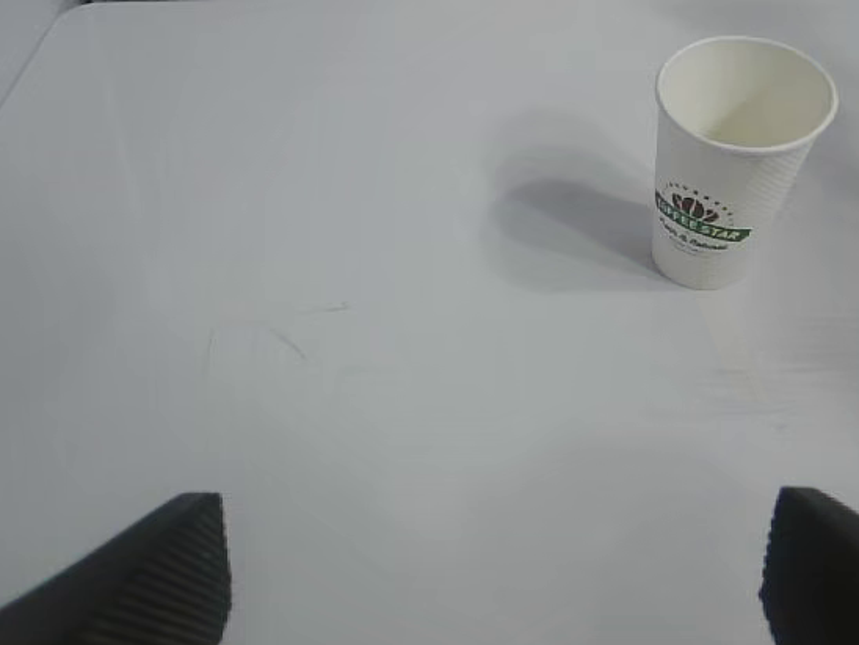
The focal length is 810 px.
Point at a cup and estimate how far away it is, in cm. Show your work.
Location: (748, 102)
Opposite edges: (654, 258), (776, 42)
Apparent span = √((776 − 654)² + (258 − 42)²) = 248 px
Actual span ≈ 13.1 cm
Distance from the camera = focal length × actual span / apparent span = 810 × 13.1 / 248 = 42.8 cm
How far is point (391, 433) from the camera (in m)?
0.431
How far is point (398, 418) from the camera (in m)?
0.437
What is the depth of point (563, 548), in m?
0.393
